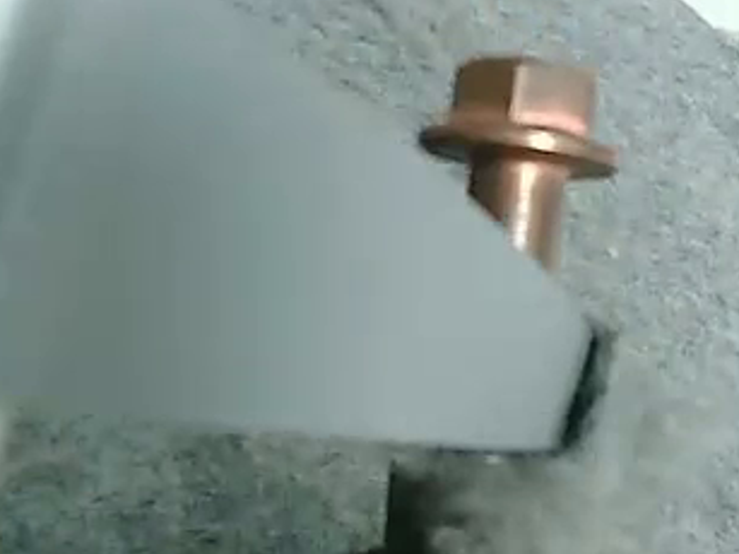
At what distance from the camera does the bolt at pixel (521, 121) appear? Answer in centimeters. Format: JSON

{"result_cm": 11.1}

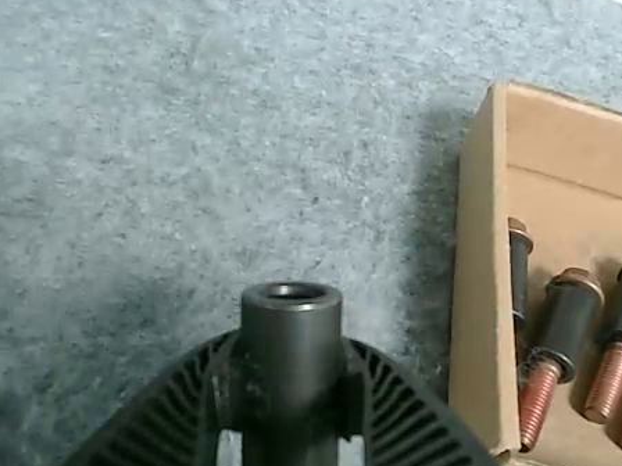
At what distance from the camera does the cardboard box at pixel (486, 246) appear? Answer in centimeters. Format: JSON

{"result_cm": 20.2}

